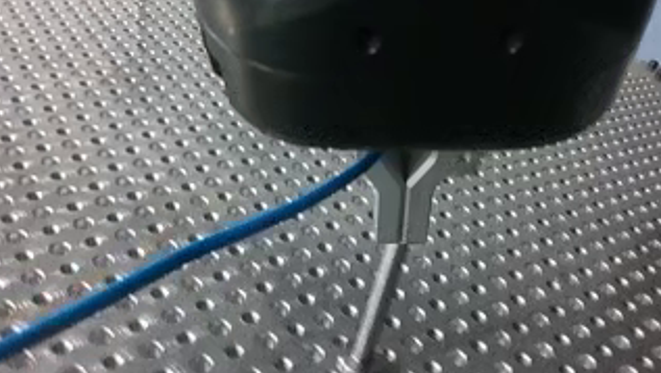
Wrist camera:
The spot at (251, 336) is at a depth of 0.260 m.
The distance from the camera to the spot at (480, 296) is 0.309 m.
The z-distance from the camera to the spot at (15, 284) is 0.261 m.
From the viewpoint of this photo, the spot at (169, 286) is 0.275 m away.
The camera is separated from the spot at (395, 336) by 0.275 m.
The spot at (311, 321) sits 0.273 m from the camera.
